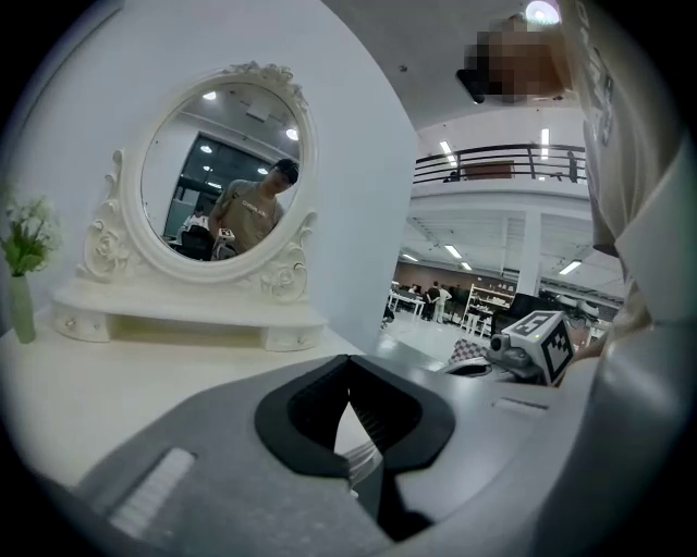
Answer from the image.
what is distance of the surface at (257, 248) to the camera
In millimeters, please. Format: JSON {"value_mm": 431}
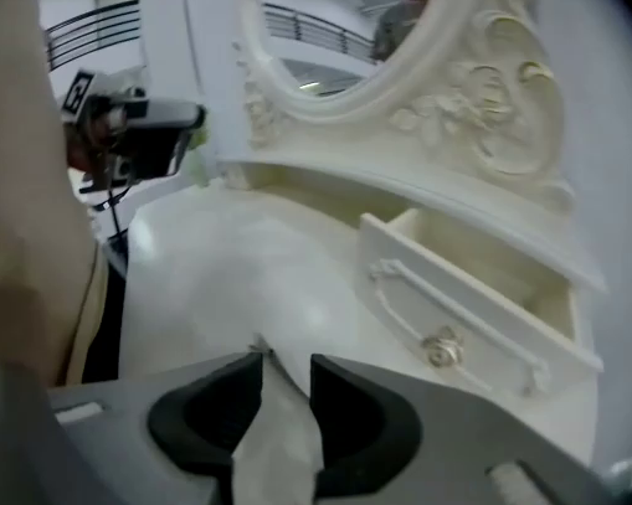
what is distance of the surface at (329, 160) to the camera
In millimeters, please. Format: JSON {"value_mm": 245}
